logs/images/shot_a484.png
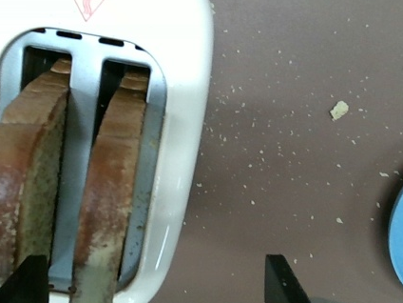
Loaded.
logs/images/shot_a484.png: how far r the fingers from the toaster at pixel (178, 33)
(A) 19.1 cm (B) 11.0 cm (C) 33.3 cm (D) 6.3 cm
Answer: (B)
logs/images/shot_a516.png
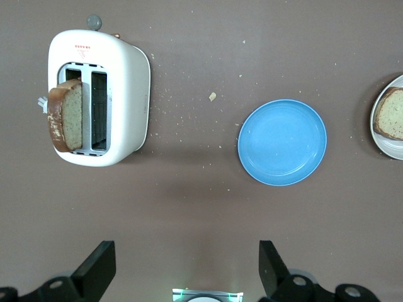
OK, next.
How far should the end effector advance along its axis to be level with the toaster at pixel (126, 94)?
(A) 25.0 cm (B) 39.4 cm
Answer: (A)
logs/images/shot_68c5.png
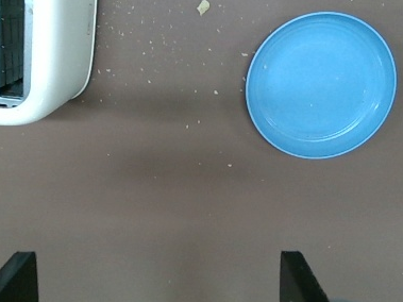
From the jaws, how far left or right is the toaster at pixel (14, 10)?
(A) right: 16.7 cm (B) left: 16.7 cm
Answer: (B)
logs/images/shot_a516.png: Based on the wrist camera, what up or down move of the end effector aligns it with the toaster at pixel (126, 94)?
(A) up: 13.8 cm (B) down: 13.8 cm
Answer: (A)
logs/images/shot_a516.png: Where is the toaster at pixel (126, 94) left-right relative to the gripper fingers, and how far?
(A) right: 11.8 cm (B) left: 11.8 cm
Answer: (B)
